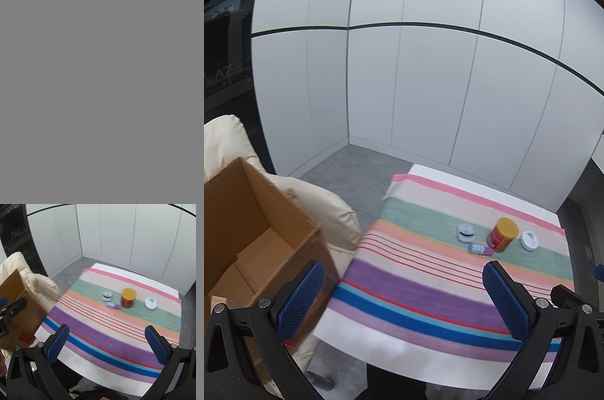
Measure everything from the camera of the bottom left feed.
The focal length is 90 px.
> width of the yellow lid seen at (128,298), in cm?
approximately 5.7 cm
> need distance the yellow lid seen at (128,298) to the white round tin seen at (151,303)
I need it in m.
approximately 0.118 m
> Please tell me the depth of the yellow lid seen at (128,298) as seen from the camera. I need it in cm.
approximately 32.3 cm
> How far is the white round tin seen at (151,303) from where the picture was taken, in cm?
approximately 35.9 cm
